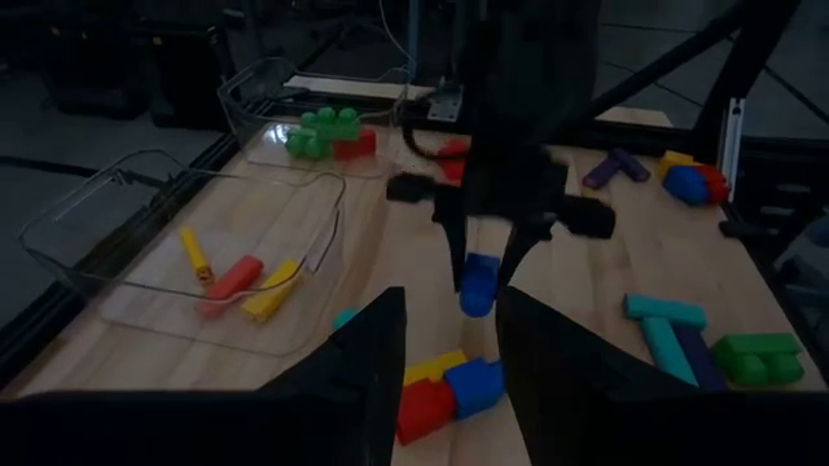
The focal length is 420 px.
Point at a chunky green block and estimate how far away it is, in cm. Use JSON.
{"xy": [643, 306], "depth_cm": 42.9}
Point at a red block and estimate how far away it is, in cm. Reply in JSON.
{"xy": [428, 400], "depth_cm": 33.2}
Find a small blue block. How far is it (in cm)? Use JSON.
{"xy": [479, 282], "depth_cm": 36.8}
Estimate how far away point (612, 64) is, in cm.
318.0
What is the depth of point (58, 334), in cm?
40.1
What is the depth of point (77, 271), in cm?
41.8
